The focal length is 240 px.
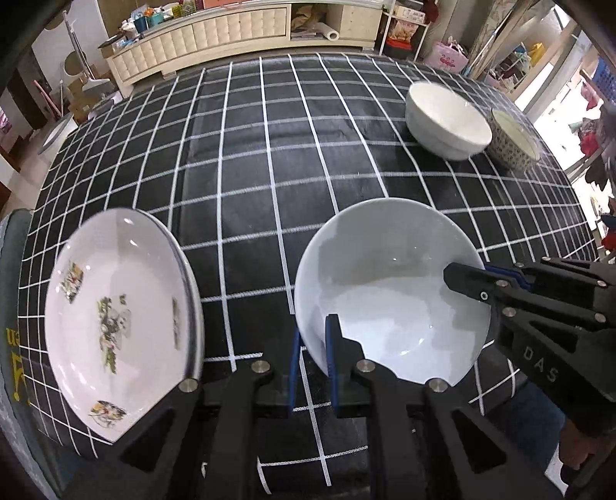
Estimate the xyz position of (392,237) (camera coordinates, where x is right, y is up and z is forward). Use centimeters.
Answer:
(5.2, 1.3, 14.5)

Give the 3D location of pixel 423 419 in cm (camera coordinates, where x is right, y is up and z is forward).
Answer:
(3.9, -5.6, 6.0)

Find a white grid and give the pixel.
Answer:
(250, 173)

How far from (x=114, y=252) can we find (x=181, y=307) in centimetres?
10.0

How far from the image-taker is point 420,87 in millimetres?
203

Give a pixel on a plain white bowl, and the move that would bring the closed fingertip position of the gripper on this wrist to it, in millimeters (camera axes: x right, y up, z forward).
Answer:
(389, 292), offset (53, 12, 21)

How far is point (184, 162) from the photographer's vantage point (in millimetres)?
211

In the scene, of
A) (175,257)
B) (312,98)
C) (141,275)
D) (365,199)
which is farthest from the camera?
(312,98)

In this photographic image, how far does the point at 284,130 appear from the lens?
23.0 cm

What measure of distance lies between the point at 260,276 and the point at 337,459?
0.160 m

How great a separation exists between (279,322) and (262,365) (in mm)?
91

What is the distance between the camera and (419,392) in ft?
0.217

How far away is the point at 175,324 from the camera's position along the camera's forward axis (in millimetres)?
134

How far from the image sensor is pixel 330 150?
0.730ft

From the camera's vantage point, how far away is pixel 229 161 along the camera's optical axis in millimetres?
212

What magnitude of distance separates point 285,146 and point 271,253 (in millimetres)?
117

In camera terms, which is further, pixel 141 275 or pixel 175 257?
pixel 141 275

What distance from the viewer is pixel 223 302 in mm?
169

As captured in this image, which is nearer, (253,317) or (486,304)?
(486,304)
